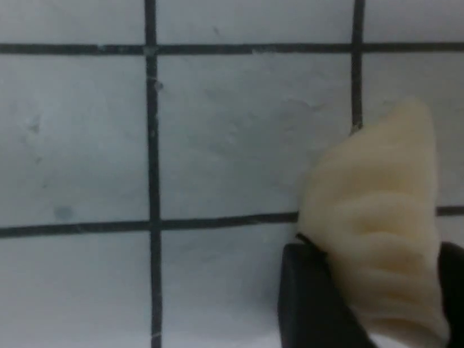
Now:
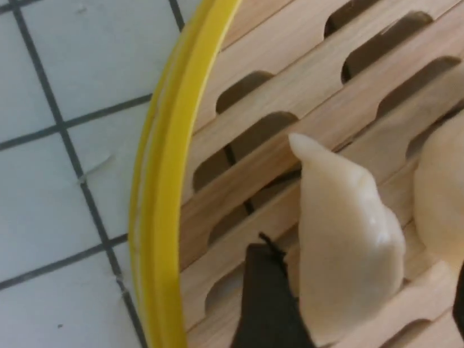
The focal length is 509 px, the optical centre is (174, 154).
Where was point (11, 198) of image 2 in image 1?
out of view
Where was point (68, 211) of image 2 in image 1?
out of view
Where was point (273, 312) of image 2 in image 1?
on the gripper
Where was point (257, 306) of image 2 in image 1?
on the gripper
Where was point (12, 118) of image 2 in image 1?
out of view
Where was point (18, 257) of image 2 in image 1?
out of view
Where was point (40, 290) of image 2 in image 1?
out of view
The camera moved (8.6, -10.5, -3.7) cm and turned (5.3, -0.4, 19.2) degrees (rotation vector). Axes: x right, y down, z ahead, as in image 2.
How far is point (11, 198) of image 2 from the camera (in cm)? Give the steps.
In image 1: out of view, so can't triangulate
Depth ~ 16.1 cm
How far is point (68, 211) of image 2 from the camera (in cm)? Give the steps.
In image 1: out of view, so can't triangulate
Depth ~ 16.3 cm
